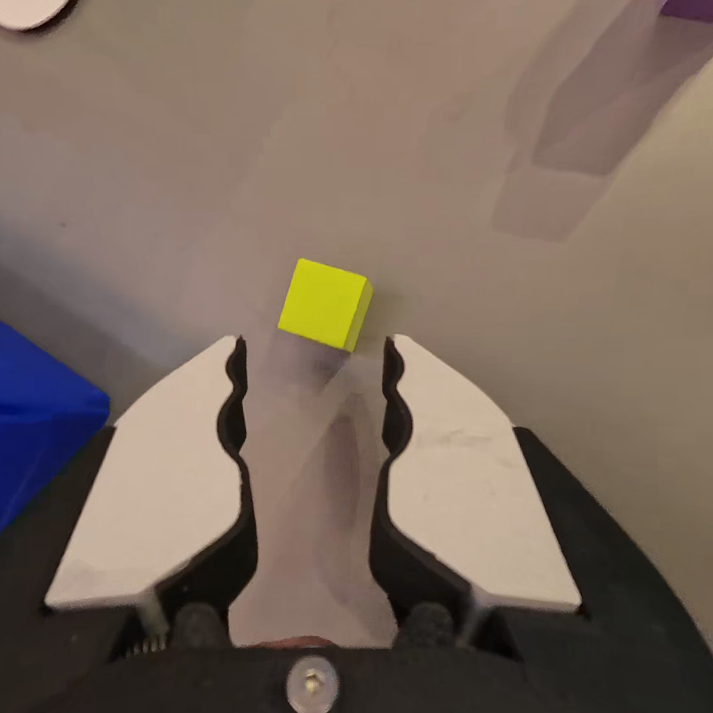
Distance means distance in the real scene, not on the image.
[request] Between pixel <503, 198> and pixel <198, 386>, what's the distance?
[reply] 5.2 inches.
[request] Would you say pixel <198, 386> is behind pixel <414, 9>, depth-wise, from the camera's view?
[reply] Nope.
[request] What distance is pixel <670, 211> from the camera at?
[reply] 6.4 inches.
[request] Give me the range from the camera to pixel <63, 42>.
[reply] 7.9 inches.
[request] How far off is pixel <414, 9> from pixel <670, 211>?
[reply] 4.7 inches.
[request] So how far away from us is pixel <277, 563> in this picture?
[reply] 6.9 inches.
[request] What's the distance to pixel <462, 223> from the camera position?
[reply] 6.8 inches.
